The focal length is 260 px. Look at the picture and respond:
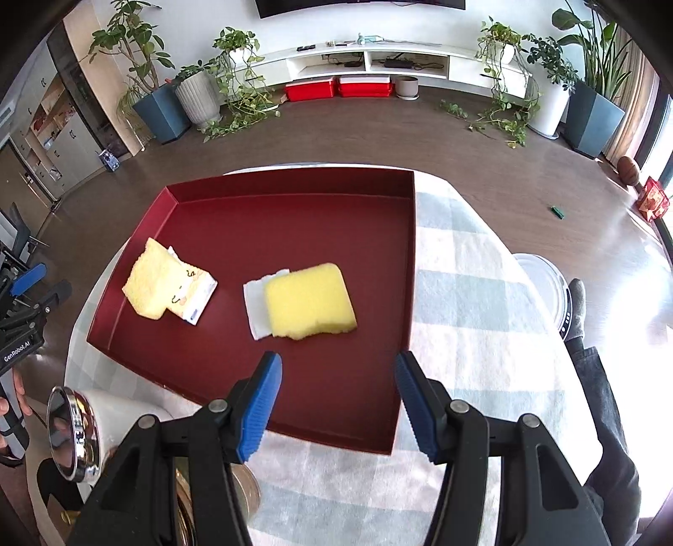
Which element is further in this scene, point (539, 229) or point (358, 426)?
point (539, 229)

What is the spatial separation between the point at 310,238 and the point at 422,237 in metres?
0.12

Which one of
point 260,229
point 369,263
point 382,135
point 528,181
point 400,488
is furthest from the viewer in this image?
point 382,135

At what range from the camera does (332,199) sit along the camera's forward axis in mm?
282

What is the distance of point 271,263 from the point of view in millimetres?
253

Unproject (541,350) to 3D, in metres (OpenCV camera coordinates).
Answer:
(0.186, 0.054, 0.177)

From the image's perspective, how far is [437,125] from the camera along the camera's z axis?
1121 millimetres

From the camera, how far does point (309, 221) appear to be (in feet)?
0.89

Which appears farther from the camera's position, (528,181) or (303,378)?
(528,181)

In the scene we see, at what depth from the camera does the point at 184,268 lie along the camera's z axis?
232mm

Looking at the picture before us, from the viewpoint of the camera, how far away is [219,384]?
0.20 metres

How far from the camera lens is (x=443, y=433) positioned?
0.07 metres

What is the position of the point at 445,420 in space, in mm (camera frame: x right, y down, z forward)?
(35, 41, 70)

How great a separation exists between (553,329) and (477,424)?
0.667 ft

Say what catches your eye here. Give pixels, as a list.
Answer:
- red tray (404, 269)

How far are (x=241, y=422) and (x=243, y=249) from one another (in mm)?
227

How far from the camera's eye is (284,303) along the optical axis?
201 millimetres

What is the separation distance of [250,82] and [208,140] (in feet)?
1.65
